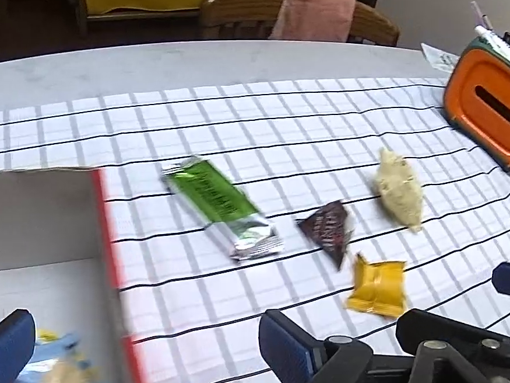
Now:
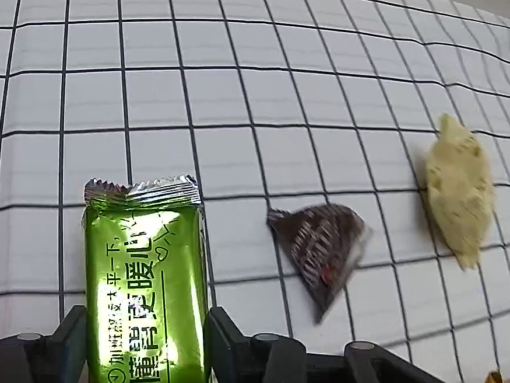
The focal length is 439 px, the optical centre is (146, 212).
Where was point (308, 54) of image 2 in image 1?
[291, 133]
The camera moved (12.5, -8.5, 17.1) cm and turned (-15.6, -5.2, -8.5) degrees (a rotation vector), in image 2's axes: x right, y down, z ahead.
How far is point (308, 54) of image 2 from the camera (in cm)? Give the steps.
Same point in image 1: (291, 133)
Lens distortion: too large to triangulate
Depth by eye: about 26.8 cm
